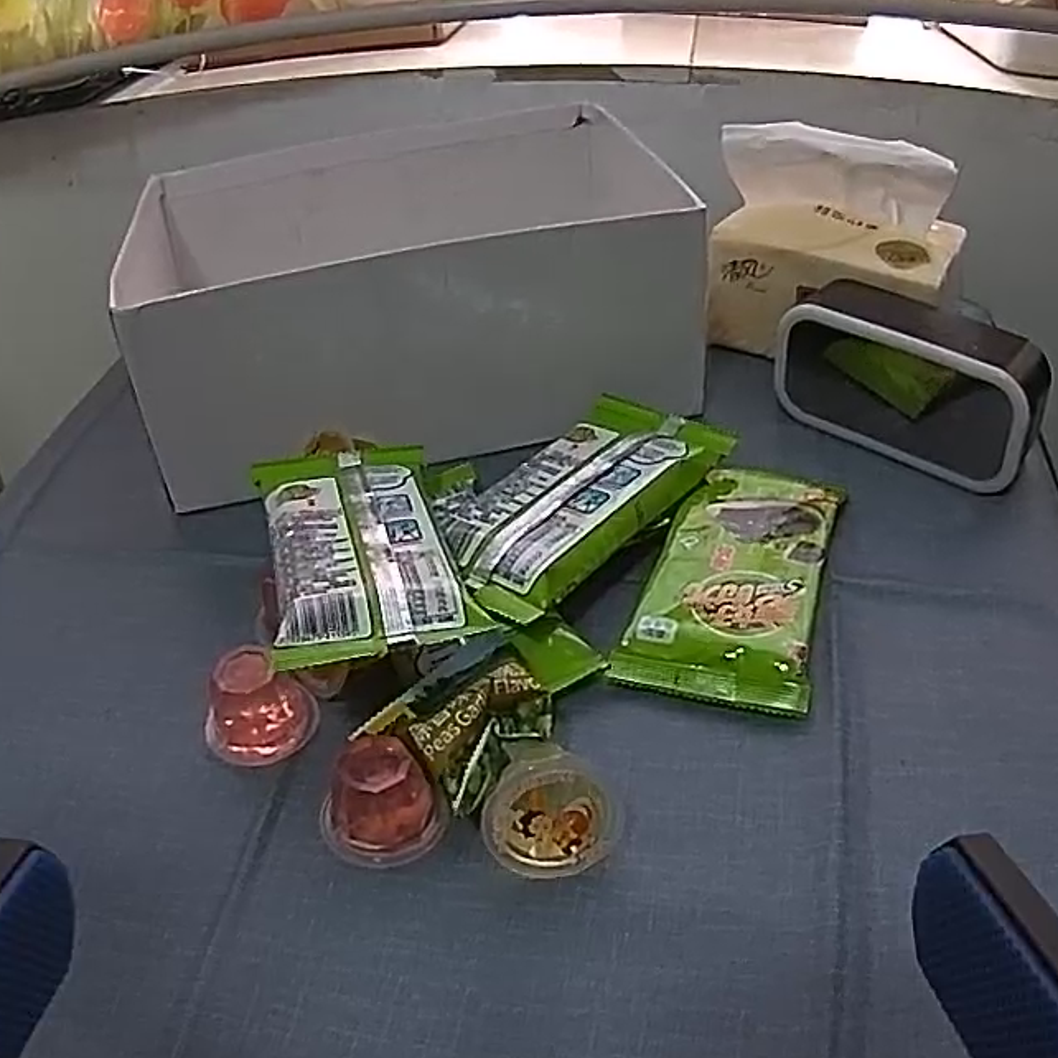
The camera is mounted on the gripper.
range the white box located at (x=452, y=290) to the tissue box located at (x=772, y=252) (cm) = 19.0
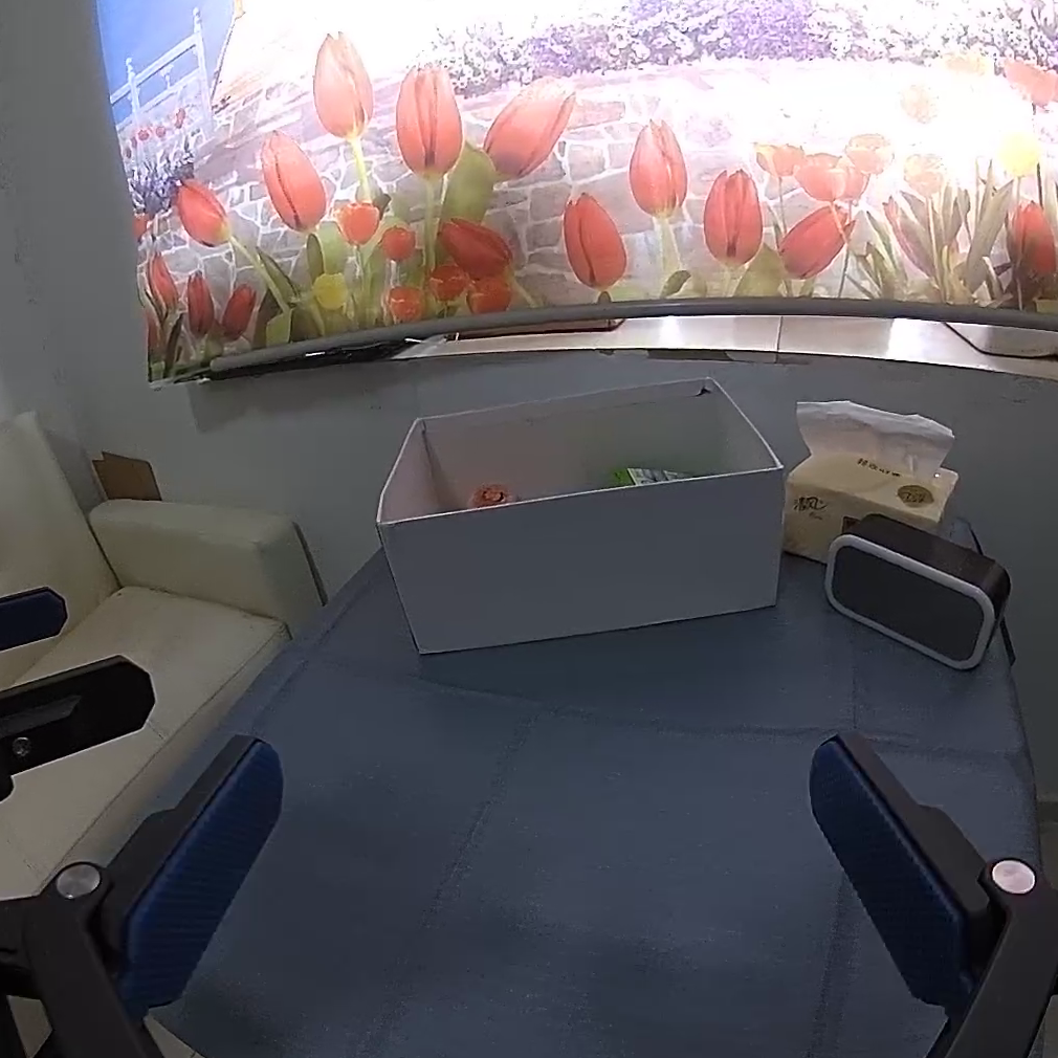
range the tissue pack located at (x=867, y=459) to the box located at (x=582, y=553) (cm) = 25.0
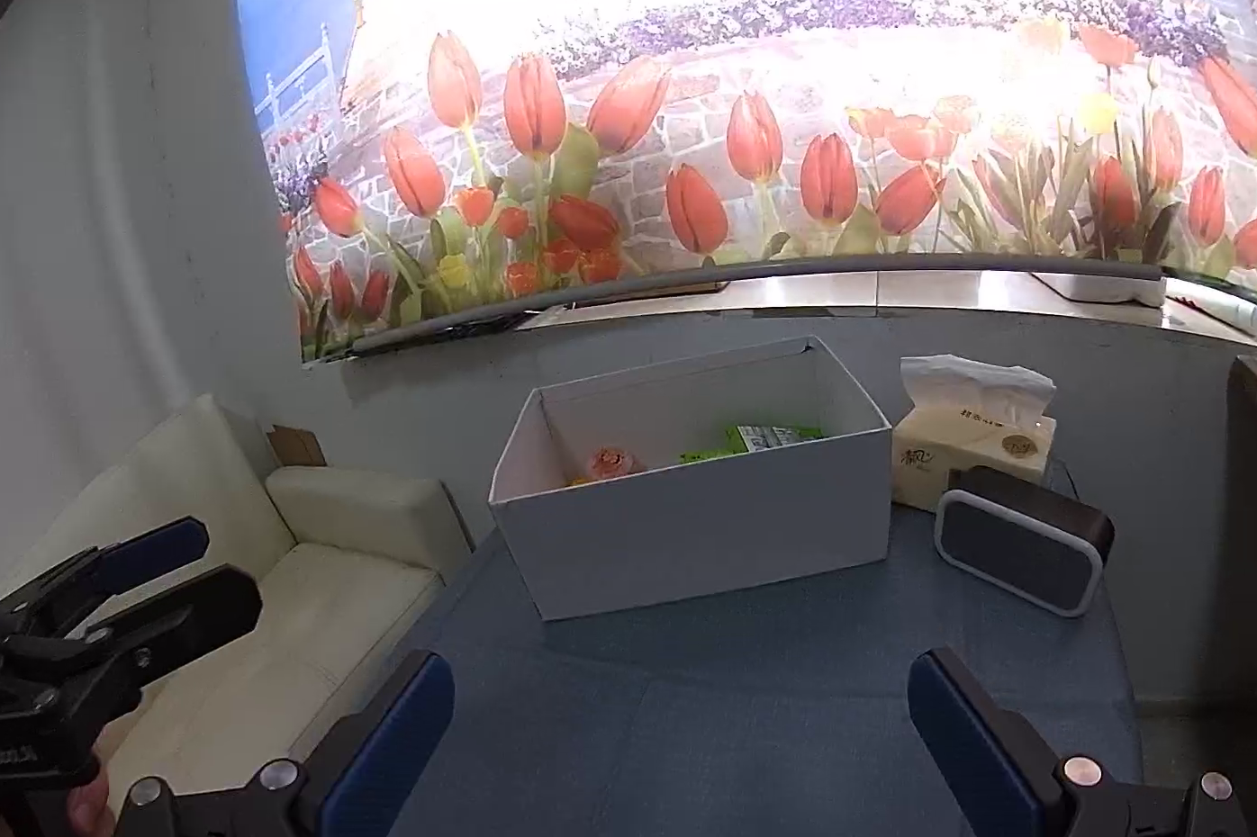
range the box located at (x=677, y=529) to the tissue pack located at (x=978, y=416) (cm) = 26.8
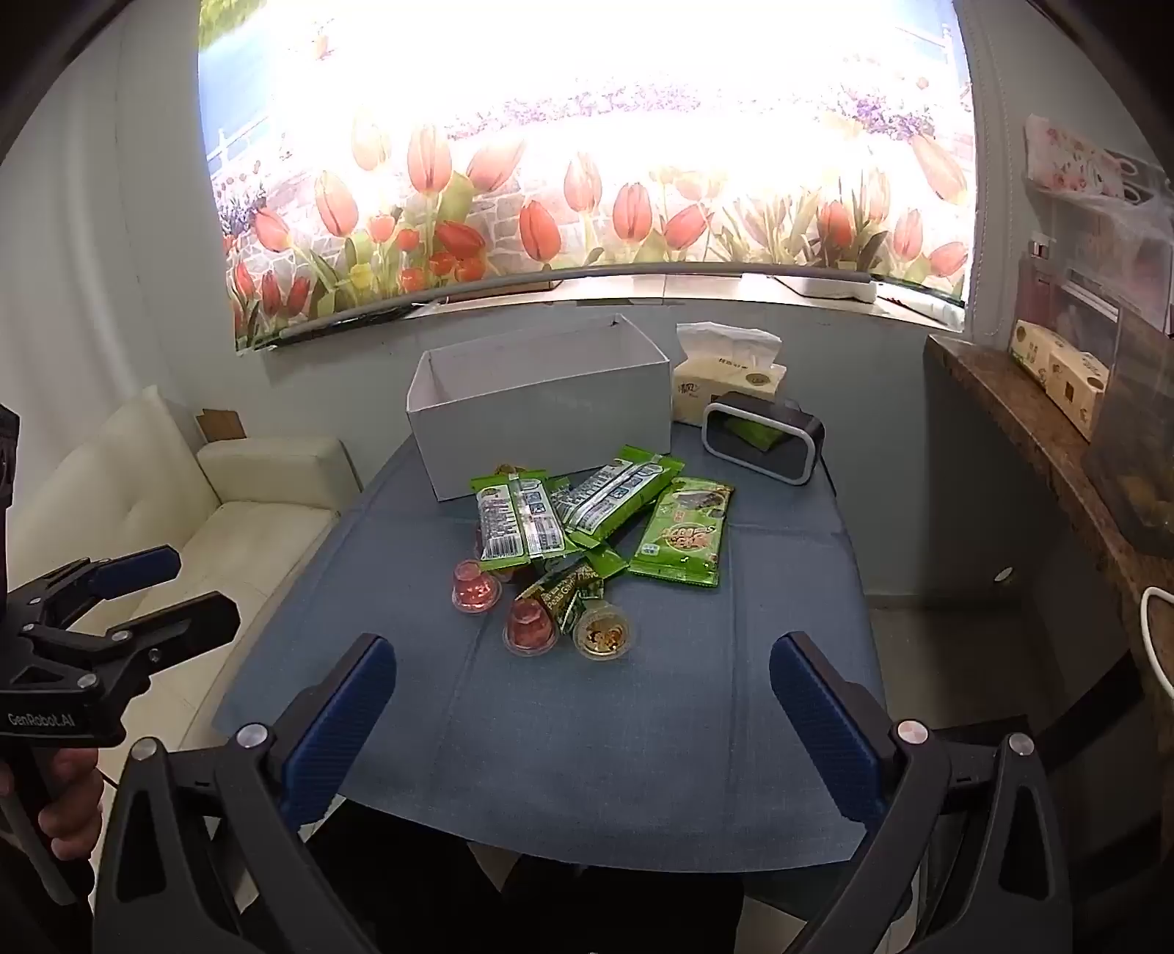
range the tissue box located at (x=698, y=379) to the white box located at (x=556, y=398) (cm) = 19.0
